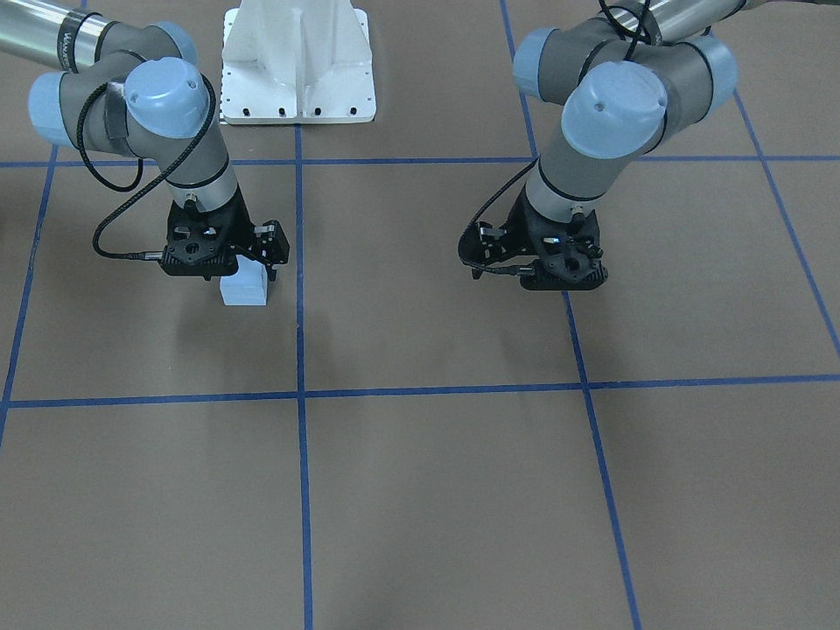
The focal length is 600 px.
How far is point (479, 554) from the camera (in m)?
0.760
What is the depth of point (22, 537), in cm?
74.7
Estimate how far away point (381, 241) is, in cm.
94.3
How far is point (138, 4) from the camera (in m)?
1.126
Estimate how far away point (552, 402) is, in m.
0.848
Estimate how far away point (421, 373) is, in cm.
85.5
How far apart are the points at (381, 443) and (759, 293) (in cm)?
63.9
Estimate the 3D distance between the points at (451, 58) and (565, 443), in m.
0.722
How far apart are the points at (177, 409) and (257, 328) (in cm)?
15.8
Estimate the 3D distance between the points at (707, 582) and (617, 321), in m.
0.363
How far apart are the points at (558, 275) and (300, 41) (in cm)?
58.1
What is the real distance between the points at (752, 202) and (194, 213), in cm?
92.2
